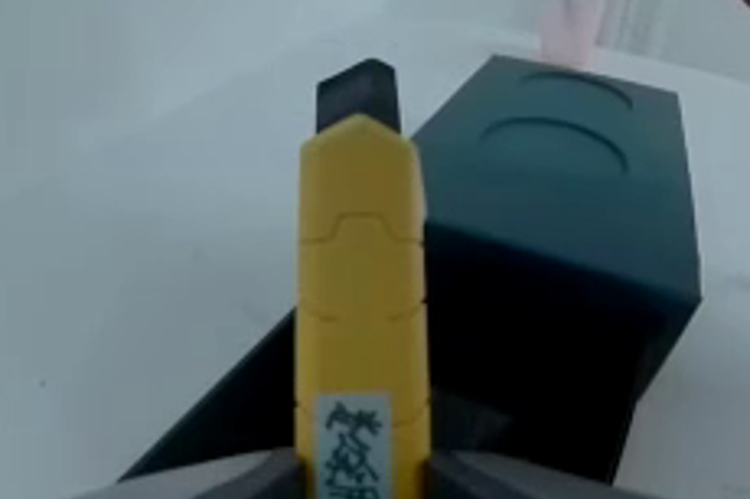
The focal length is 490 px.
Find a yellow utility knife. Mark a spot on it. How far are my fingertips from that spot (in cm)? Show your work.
Where the fingertips would meet: at (407, 447), depth ≈ 11.0 cm
Yellow utility knife: at (360, 304), depth ≈ 10.6 cm
Forward = object depth − fingertip depth = 10.6 − 11.0 = -0.4 cm
Right of the fingertips ≈ -1.1 cm
Down from the fingertips ≈ -3.5 cm
Total distance = √(forward² + right² + down²) = √((-0.4)² + (-1.1)² + (-3.5)²) = 3.7 cm
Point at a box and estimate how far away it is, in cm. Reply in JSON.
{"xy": [559, 242], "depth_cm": 20.6}
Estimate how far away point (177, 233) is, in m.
0.312
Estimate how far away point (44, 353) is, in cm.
23.0
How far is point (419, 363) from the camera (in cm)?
10.5
